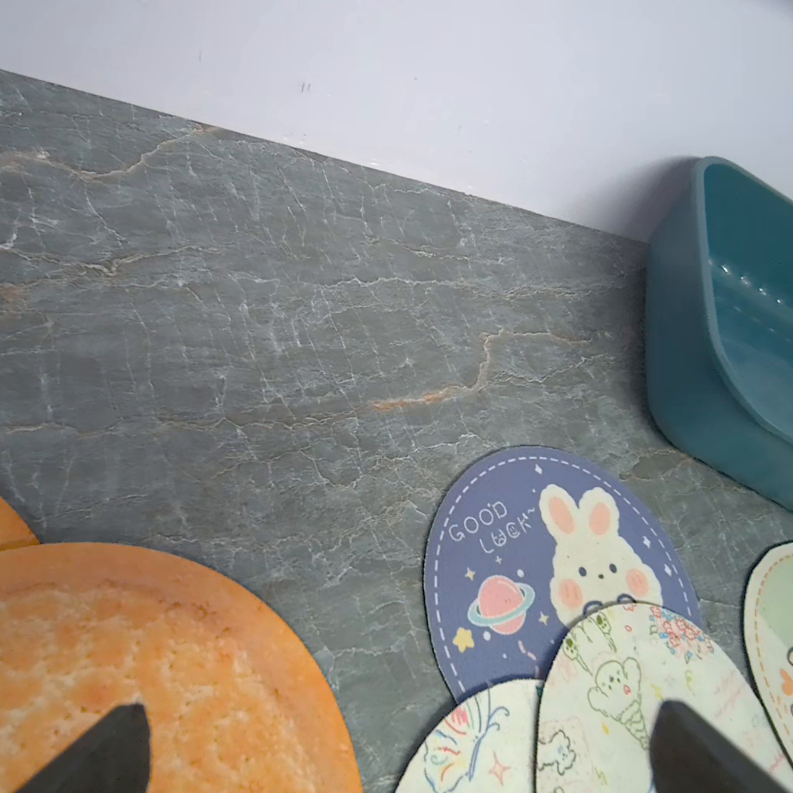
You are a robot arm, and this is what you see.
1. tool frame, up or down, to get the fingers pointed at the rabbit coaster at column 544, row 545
down
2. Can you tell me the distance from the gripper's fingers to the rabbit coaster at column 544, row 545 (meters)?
0.214
